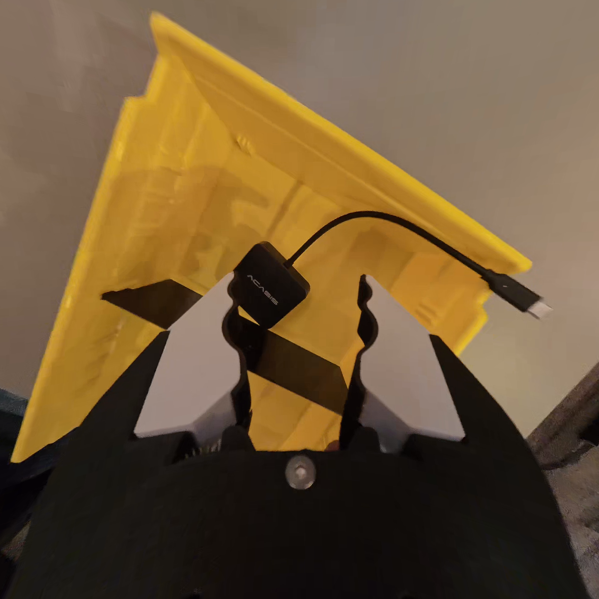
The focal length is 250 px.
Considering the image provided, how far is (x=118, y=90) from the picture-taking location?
0.20 meters

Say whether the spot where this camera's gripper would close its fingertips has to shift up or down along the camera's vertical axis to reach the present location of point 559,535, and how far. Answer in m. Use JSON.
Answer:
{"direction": "down", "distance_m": 0.057}

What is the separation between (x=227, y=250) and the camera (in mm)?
232

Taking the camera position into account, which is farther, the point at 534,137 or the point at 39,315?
the point at 39,315

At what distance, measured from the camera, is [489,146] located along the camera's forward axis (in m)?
0.21

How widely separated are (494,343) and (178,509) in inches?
11.95

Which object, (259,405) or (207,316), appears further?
(259,405)

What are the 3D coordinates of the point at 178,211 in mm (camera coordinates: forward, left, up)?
(188, 91, 66)

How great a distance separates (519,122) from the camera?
20.4 cm

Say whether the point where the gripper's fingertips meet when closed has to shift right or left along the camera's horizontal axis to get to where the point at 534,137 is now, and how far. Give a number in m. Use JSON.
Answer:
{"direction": "right", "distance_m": 0.192}

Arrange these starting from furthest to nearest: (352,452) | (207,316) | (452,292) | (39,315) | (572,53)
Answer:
1. (39,315)
2. (572,53)
3. (452,292)
4. (207,316)
5. (352,452)

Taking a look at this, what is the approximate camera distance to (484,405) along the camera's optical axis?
0.07 metres

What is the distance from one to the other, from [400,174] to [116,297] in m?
0.18

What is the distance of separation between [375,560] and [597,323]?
35.0 centimetres

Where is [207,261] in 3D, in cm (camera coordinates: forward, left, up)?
(23.5, 8.6, 3.6)

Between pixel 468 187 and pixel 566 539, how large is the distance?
0.798 ft

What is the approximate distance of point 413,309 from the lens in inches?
7.65

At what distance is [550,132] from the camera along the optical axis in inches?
8.06

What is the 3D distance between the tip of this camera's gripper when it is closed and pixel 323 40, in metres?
0.19

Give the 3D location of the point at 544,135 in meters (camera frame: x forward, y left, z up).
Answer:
(0.206, -0.201, 0.134)

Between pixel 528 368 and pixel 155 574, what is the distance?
0.34 metres

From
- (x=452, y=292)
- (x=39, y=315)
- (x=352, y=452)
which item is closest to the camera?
(x=352, y=452)

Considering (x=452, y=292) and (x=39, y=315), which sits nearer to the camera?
(x=452, y=292)

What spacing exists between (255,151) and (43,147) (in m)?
0.18

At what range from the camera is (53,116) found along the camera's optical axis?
0.683ft

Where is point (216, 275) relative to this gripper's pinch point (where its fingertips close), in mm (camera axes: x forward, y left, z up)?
(86, 79, 8)

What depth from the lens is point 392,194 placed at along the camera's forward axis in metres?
0.14
